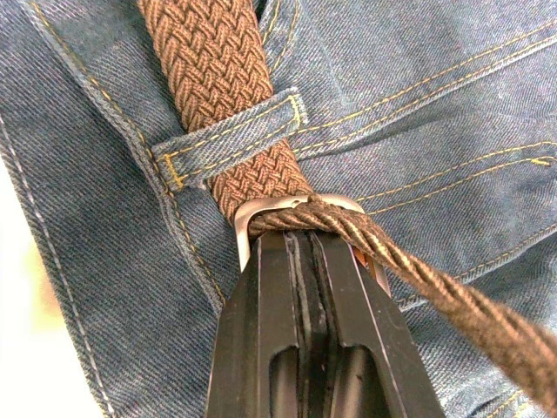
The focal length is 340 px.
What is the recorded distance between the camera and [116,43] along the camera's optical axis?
94 millimetres

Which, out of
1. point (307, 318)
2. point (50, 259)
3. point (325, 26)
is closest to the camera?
point (307, 318)

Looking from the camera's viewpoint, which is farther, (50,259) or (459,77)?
(459,77)

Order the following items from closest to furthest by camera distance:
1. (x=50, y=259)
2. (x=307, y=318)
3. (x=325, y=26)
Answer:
1. (x=307, y=318)
2. (x=50, y=259)
3. (x=325, y=26)

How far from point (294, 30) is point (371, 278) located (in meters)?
0.080

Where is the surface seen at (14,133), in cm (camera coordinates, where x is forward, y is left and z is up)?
(9.1, 7.1, 2.0)

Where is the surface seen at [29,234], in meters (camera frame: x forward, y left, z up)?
(0.095, 0.070, -0.007)

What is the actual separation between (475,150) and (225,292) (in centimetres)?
10.5

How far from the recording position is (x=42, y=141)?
0.093 meters

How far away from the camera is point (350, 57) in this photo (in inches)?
4.65

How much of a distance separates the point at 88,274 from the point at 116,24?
0.229 ft

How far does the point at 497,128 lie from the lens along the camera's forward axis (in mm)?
133

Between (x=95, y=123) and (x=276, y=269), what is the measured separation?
0.068m

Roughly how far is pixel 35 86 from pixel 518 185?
16.6 cm

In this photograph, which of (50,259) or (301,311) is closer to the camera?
(301,311)

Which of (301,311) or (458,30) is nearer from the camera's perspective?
(301,311)

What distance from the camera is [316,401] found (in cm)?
6.5

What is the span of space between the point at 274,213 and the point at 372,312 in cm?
3.5

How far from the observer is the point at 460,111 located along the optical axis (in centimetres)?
13.0

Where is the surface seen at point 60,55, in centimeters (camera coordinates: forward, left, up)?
(9.2, 5.9, 4.2)

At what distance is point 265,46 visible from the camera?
10.0cm

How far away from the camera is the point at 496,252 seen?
0.392 ft

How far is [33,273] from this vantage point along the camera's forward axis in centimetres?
9.4
